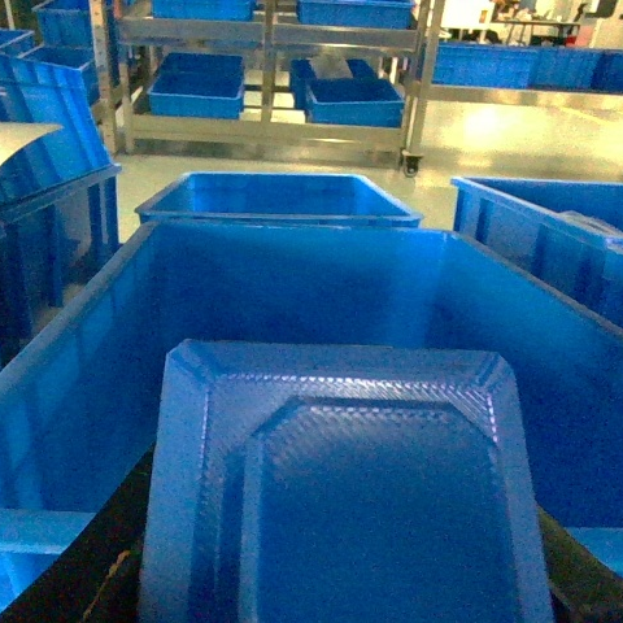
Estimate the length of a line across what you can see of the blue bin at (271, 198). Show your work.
Actual span ≈ 32.1 cm
Edge pixels: (153, 197), (400, 201)
Apparent span = √((400 − 153)² + (201 − 197)²) = 247 px
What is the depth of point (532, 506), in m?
0.063
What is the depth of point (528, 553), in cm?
6.0
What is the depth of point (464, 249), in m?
0.492
